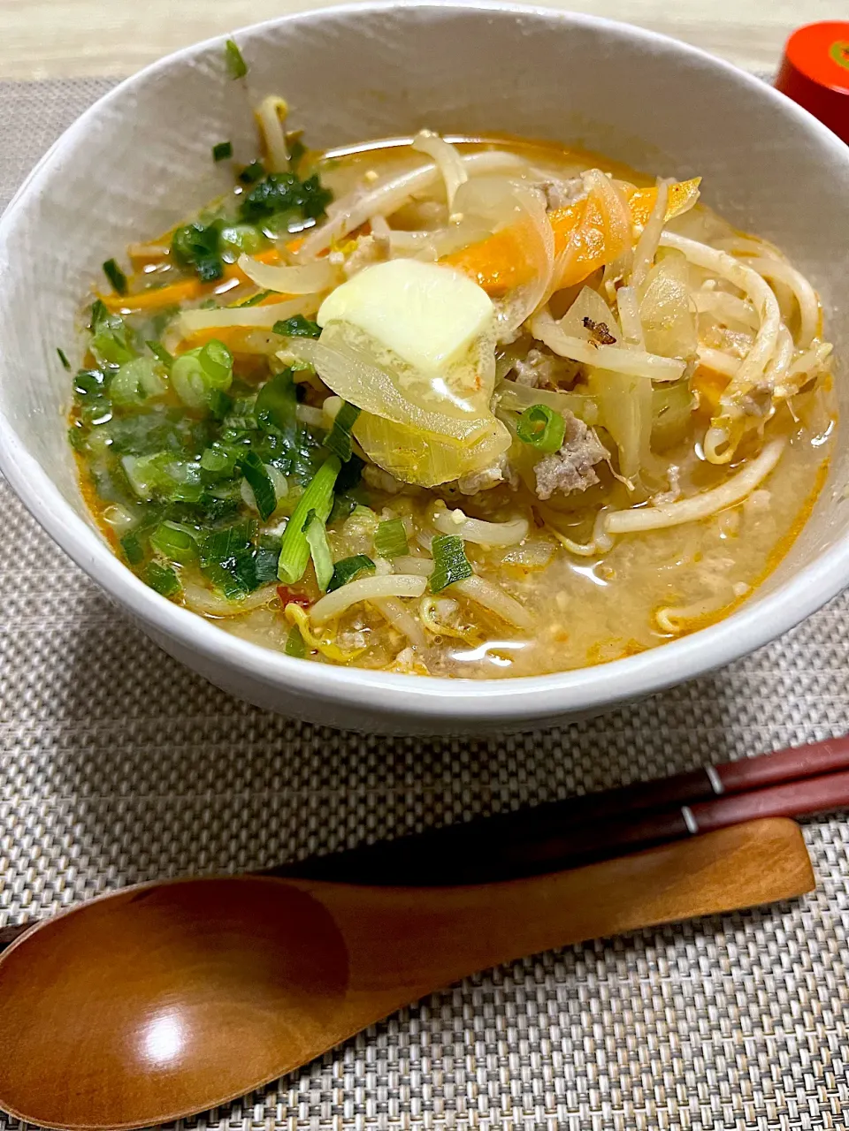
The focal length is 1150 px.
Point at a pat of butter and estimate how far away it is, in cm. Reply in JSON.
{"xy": [412, 311], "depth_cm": 21.3}
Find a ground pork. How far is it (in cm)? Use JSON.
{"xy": [570, 460], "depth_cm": 21.5}
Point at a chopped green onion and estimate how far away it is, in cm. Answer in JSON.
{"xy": [299, 519], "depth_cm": 21.2}
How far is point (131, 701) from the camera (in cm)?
22.8
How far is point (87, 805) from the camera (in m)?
0.216
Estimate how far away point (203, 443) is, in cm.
22.7
